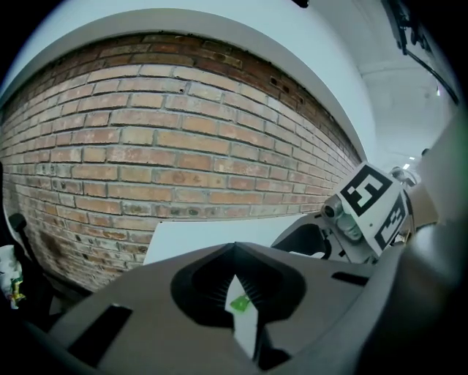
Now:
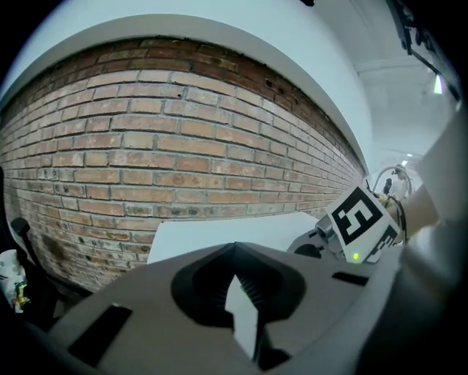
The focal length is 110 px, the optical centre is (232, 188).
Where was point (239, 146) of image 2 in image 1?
[243, 144]
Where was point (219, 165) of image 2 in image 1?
[221, 164]
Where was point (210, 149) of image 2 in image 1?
[212, 146]
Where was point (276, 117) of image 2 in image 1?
[281, 116]
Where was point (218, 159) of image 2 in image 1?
[221, 157]
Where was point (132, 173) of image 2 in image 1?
[130, 169]
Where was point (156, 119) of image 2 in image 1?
[157, 114]
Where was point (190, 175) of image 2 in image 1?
[191, 173]
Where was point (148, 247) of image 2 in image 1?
[145, 248]
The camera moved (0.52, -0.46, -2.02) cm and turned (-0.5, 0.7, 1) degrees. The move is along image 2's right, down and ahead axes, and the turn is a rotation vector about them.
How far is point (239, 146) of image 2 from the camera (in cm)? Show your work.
Match in image 1: (243, 144)
Lens distortion: small
Without the rotation = (243, 144) rotated by (0.5, -0.7, -1) degrees = (241, 143)
Parallax in y = 143 - 146 = -3 px, too small to triangulate
Depth by eye ≈ 40.4 cm
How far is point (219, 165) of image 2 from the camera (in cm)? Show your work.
Match in image 1: (221, 164)
Lens distortion: small
Without the rotation = (221, 164) rotated by (0.5, -0.7, -1) degrees = (219, 163)
Parallax in y = 163 - 165 = -2 px, too small to triangulate
Depth by eye ≈ 39.2 cm
